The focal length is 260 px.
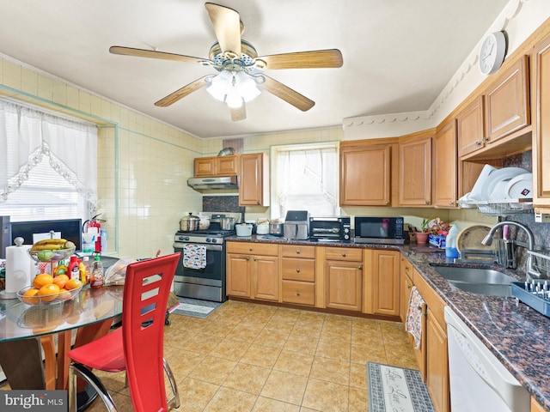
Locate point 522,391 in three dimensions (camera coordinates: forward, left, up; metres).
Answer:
(0.72, -0.70, -0.52)

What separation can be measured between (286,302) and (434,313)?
1970 mm

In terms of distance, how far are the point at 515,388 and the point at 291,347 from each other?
1.90m

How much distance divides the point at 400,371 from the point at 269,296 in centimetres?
166

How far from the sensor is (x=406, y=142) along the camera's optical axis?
2.90m

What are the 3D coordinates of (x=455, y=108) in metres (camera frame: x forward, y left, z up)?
(2.13, -1.49, 0.81)

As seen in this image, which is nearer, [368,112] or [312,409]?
[312,409]

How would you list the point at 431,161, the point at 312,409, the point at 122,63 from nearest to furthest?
the point at 312,409 → the point at 122,63 → the point at 431,161

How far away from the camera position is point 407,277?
2.37m

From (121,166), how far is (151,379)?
228 centimetres

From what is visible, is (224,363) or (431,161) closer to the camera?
(224,363)

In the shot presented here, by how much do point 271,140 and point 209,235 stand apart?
1674 millimetres

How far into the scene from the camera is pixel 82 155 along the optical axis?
2619 millimetres

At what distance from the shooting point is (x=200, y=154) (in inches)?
168

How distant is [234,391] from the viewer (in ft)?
5.91

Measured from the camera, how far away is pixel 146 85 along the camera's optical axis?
2.38 m

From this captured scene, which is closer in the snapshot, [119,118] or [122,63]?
[122,63]

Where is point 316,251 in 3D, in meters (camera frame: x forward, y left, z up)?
(3.09, -0.50, -0.55)

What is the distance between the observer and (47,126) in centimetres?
233

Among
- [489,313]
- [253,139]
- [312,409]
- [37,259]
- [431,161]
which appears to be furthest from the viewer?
[253,139]

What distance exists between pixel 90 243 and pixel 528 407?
307 centimetres

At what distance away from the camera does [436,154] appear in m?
2.59

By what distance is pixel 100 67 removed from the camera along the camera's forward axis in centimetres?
207
